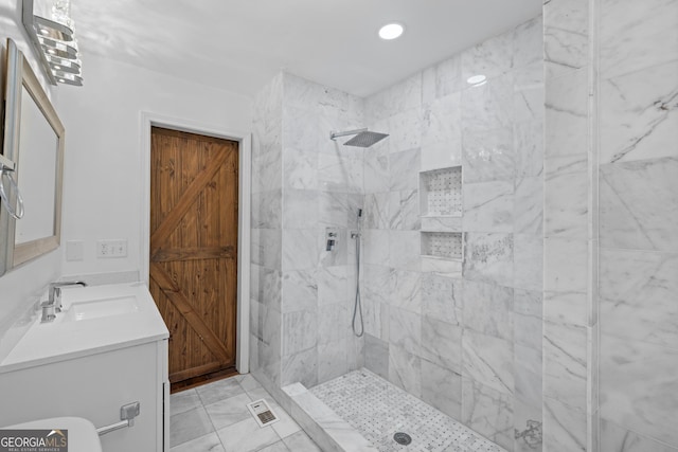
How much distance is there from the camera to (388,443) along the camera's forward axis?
1852 mm

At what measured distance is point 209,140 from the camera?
2.60 m

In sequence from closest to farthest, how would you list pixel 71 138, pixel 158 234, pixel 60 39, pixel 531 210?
1. pixel 60 39
2. pixel 531 210
3. pixel 71 138
4. pixel 158 234

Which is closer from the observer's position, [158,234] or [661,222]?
[661,222]

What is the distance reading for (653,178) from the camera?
1.03m

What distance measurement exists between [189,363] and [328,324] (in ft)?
3.92

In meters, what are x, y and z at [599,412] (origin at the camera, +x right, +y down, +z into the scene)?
(0.93, 0.67, 1.12)

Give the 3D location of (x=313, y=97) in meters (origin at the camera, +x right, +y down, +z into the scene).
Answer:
(-0.20, -1.01, 2.46)

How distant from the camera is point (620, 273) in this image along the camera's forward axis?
1094 mm

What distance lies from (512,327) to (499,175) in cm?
87

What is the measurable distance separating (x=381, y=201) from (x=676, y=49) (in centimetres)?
180

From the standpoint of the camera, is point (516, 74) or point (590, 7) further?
point (516, 74)

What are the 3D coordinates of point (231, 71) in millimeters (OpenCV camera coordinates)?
(-793, -1141, 2301)

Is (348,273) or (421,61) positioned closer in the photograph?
(421,61)

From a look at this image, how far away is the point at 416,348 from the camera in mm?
2293

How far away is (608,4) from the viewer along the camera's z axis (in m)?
1.10

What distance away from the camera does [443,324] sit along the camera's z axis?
83.1 inches

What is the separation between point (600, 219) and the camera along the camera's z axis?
3.70 ft

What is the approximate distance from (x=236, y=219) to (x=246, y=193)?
0.84 ft

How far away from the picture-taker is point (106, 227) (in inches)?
83.0

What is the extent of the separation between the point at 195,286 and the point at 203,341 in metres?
0.48

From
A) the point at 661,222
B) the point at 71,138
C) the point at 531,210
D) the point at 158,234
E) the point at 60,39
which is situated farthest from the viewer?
the point at 158,234

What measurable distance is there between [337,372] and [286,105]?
7.11 feet
